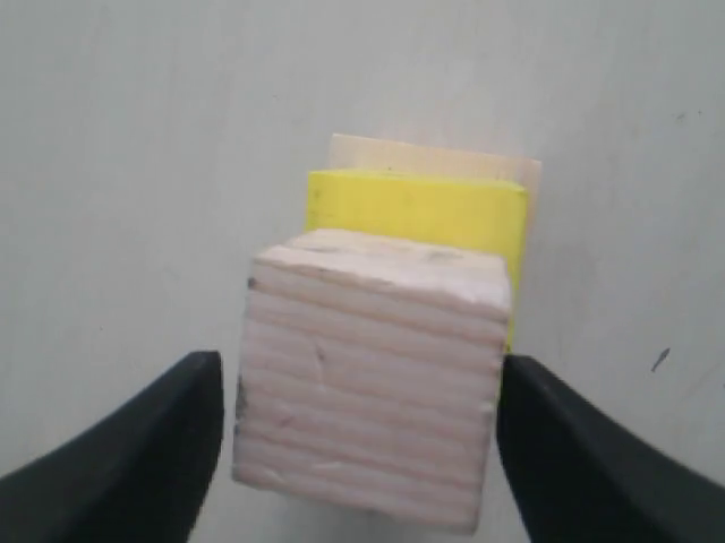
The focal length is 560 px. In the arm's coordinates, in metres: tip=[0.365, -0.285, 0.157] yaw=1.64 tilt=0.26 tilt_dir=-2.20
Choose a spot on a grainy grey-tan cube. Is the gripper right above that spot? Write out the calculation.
Grainy grey-tan cube: pixel (369, 386)
Going straight down, the gripper lands at: (368, 394)
Gap right in the picture ≈ 0.004 m
Gap up in the picture ≈ 0.010 m
Picture right, in the arm's axes = (cos(yaw), sin(yaw)) = (cos(1.64), sin(1.64)) = (-0.069, 0.998)
Picture up, in the arm's axes = (-sin(yaw), cos(yaw)) = (-0.998, -0.069)
Move = gap right × picture right + gap up × picture up = 0.004 × (-0.069, 0.998) + 0.010 × (-0.998, -0.069) = (-0.010, 0.003) m
New position = tip + move = (0.365, -0.285) + (-0.010, 0.003) = (0.355, -0.282) m
Length of the move = √((-0.010)² + 0.003²) = 0.010 m
Lined up (within 0.02 m)? 0.010 < 0.02, so yes
